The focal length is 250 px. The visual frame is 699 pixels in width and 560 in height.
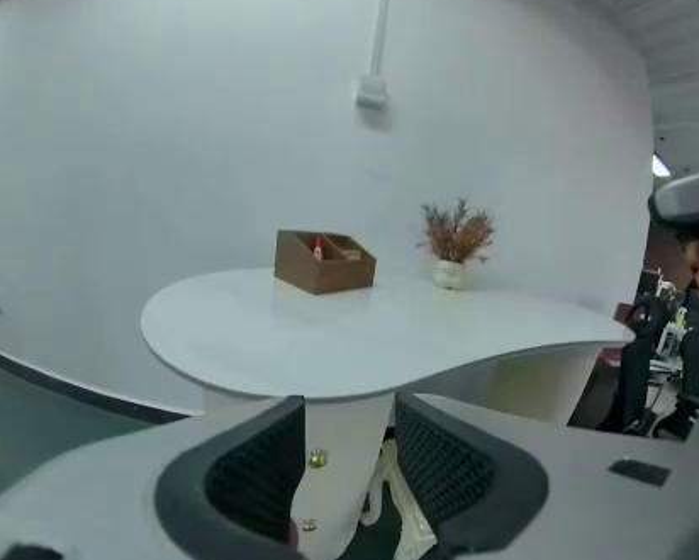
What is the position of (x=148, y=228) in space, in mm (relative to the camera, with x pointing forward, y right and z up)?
(738, -692, 174)

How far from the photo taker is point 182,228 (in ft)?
2.48

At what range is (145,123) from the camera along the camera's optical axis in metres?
0.64

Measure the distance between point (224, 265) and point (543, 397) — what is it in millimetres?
1055

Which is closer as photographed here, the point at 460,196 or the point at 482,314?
the point at 482,314

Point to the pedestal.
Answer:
[343, 435]

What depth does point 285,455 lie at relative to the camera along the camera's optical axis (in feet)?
0.31

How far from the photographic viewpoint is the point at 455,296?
0.68m

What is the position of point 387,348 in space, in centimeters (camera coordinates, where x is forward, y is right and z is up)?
(34.6, 5.3, -9.6)

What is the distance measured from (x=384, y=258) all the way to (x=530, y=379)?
0.59 metres

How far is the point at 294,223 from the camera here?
31.78 inches

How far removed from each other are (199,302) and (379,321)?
1.034ft

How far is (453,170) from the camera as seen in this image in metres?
0.83

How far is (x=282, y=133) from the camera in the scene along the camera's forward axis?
730 mm

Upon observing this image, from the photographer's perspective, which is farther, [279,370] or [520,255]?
[520,255]

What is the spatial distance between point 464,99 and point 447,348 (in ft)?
2.98

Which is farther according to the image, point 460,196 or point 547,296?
point 547,296

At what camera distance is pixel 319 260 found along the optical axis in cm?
50.7
